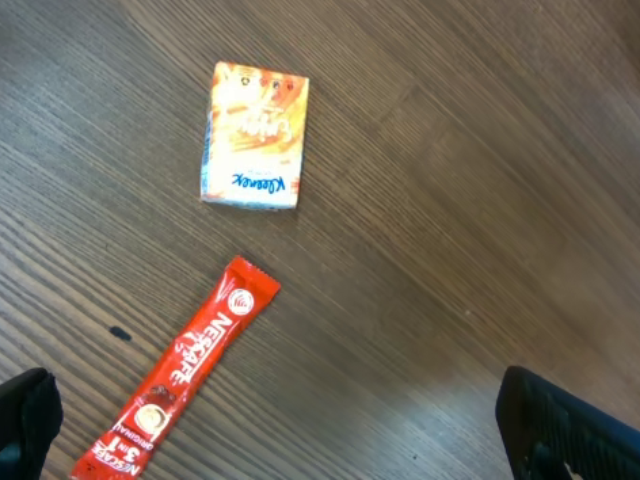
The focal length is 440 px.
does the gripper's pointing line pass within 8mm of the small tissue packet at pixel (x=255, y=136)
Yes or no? no
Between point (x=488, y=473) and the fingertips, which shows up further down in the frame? point (x=488, y=473)
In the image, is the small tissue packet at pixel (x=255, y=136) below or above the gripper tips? above
